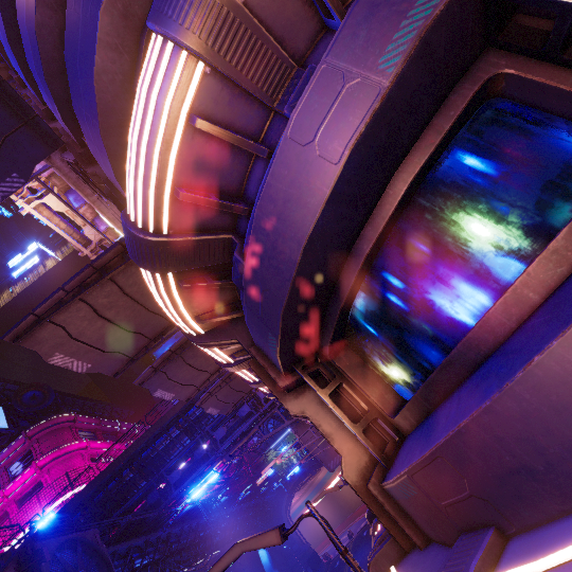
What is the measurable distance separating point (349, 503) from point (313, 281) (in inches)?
3459

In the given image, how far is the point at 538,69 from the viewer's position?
2.38 m

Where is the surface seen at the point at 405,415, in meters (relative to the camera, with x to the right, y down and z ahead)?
(1.21, 1.33, 3.48)

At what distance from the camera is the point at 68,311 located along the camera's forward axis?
831 cm

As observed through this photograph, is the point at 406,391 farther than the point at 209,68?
Yes

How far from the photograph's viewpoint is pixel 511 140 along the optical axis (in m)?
2.58

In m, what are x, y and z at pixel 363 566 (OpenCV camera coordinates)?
(7.57, 27.46, 32.98)

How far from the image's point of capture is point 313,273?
3.16 meters

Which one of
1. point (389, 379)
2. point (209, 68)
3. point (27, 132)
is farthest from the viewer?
point (27, 132)

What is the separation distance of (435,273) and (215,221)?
2.51 m

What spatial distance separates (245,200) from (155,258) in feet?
4.22

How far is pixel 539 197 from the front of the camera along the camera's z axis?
244 centimetres

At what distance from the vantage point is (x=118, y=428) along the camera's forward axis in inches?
2174

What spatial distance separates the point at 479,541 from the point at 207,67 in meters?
4.30

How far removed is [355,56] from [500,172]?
4.46 ft

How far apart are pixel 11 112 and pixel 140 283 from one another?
480cm

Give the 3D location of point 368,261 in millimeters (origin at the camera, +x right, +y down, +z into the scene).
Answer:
(755, -228, 3171)

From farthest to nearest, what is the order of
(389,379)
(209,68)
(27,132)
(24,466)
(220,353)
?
(24,466) > (27,132) > (220,353) > (389,379) > (209,68)

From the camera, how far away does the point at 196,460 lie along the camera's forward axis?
28.4 meters

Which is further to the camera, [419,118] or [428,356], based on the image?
[428,356]

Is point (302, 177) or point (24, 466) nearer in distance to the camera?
point (302, 177)

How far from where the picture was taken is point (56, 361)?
8.91m

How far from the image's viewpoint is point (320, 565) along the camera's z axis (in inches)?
1977
